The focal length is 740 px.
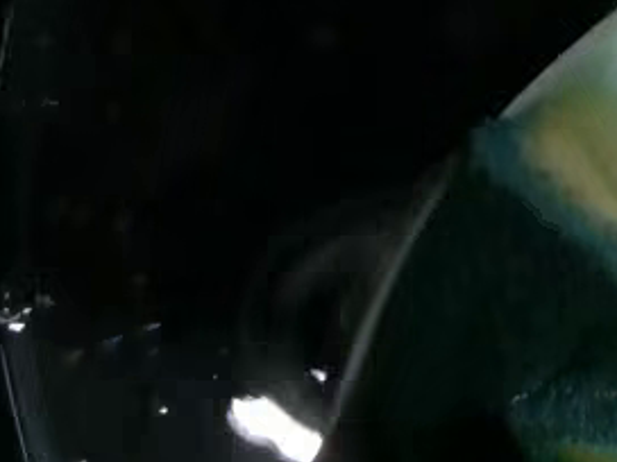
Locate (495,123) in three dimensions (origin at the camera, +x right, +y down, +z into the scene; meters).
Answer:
(0.023, -0.013, 0.087)

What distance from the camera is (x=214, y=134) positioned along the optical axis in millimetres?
94

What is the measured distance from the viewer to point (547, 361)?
0.282 ft

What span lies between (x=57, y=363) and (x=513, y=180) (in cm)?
6.3

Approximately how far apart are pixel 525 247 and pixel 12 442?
7.1 centimetres

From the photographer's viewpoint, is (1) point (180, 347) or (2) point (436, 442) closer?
(2) point (436, 442)

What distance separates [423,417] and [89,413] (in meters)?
0.047

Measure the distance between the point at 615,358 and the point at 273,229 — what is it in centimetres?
5.3

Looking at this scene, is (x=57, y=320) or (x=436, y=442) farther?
(x=57, y=320)

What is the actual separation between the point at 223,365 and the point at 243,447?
0.041ft

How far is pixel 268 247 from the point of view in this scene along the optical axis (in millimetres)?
97

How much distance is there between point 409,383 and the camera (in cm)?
8.2

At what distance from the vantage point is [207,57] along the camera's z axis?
91 mm

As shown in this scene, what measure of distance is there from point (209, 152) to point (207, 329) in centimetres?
2.3

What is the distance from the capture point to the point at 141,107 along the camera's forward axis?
9.3 cm

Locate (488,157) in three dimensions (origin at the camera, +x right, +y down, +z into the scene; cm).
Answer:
(2.2, -0.9, 8.6)

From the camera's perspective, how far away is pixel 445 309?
0.084 m

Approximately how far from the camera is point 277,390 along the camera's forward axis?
0.336ft

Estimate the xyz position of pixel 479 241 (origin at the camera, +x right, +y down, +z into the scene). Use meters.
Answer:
(0.020, 0.001, 0.085)

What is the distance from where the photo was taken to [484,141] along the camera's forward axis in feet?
0.282
